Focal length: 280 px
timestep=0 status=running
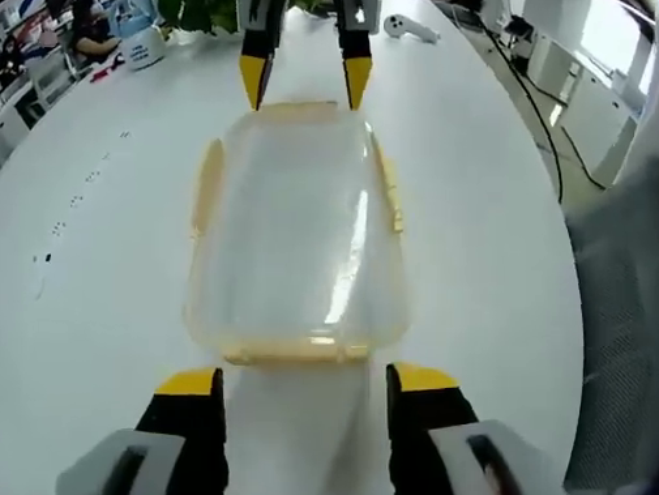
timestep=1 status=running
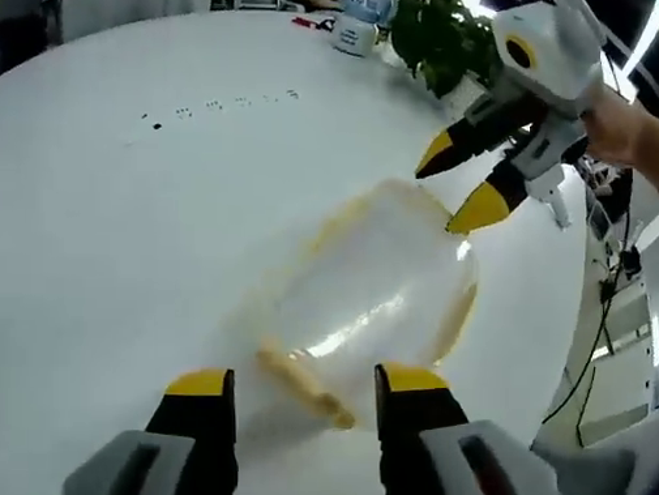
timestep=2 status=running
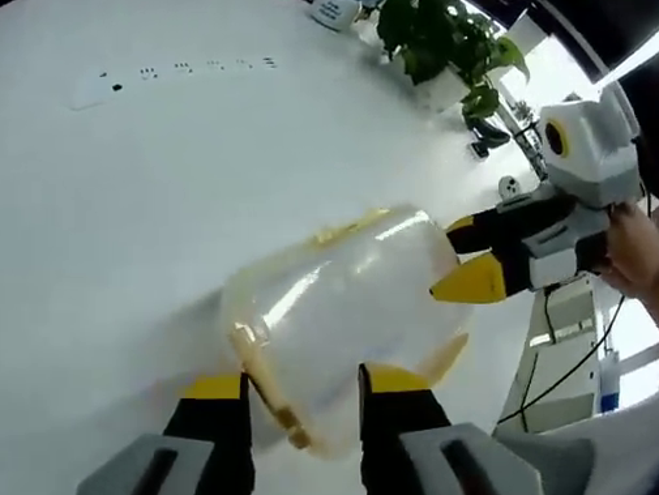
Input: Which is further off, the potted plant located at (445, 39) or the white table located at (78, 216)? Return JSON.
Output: {"answer": "potted plant"}
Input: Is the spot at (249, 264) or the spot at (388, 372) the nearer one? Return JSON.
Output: {"answer": "spot at (388, 372)"}
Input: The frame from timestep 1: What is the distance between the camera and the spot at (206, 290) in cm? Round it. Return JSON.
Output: {"answer_cm": 20}
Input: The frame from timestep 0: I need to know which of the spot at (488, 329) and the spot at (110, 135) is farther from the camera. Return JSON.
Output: {"answer": "spot at (110, 135)"}
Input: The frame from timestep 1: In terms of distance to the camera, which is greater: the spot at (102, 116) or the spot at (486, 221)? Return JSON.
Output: {"answer": "spot at (102, 116)"}
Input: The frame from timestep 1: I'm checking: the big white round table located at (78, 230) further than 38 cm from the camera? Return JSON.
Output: {"answer": false}
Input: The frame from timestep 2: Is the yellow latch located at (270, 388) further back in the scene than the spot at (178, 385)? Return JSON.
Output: {"answer": false}
